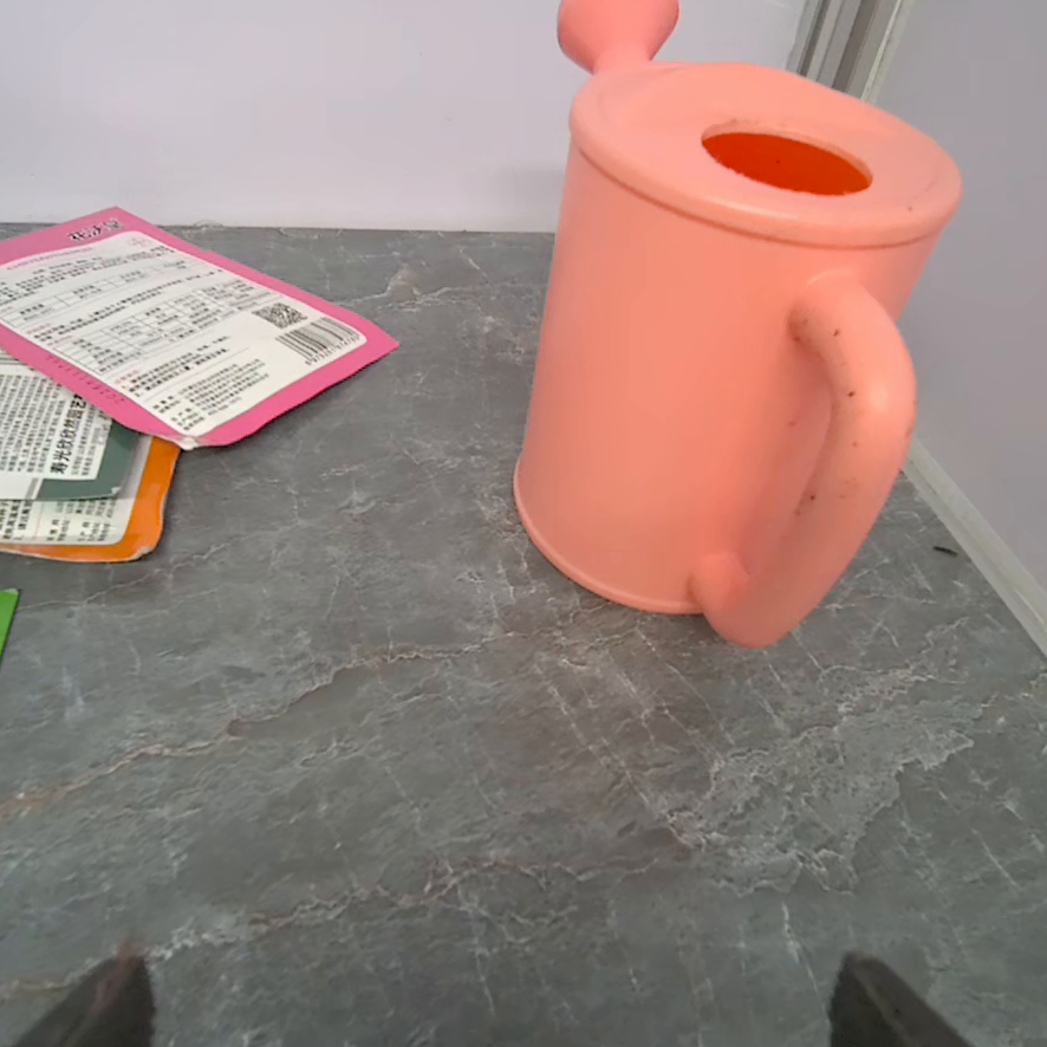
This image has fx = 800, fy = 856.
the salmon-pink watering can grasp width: 88 millimetres
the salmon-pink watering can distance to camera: 170 millimetres
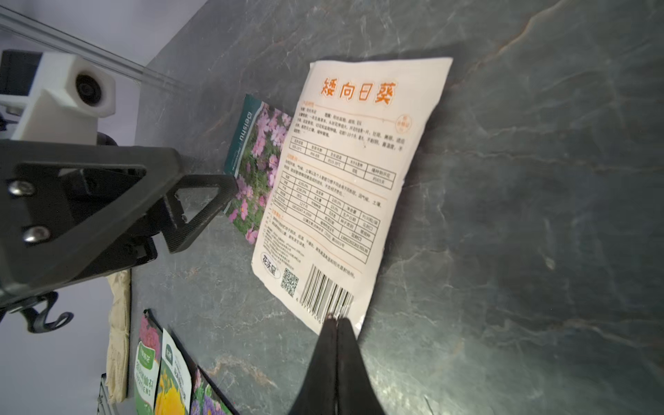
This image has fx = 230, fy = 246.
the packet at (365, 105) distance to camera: 145 millimetres
